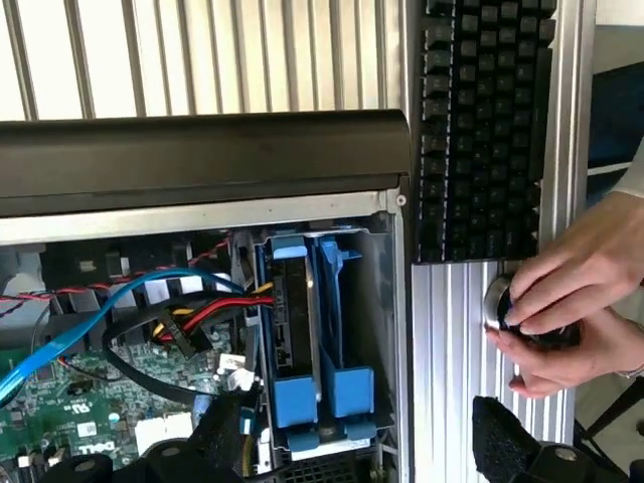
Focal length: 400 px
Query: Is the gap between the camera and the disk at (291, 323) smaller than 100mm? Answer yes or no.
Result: No
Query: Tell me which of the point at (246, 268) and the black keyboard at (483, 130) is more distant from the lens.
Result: The black keyboard at (483, 130) is the farther one.
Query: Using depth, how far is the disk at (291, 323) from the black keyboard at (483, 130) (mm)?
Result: About 249mm, straight-line.
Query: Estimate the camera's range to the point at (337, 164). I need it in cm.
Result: It's about 17.7cm away.
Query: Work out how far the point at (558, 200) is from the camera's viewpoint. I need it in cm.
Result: Approximately 40.5cm.
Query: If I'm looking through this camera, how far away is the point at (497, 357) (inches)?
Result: 16.7in, roughly.
